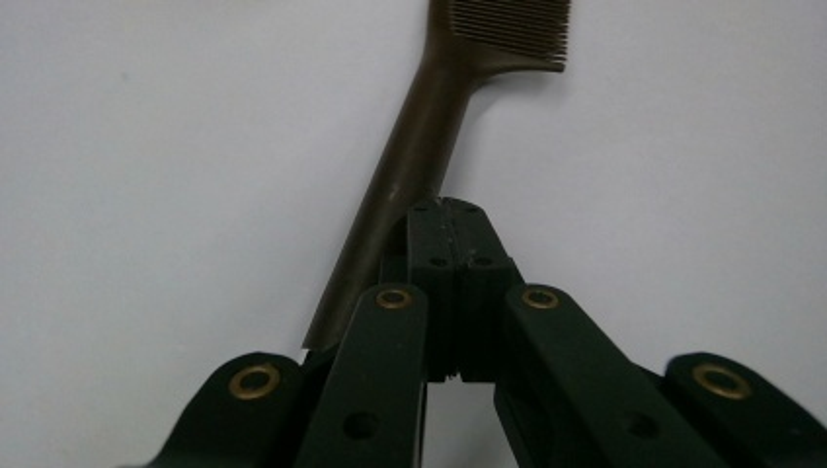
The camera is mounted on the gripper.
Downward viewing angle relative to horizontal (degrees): 65
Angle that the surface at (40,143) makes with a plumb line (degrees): 90
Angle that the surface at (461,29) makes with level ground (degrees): 12
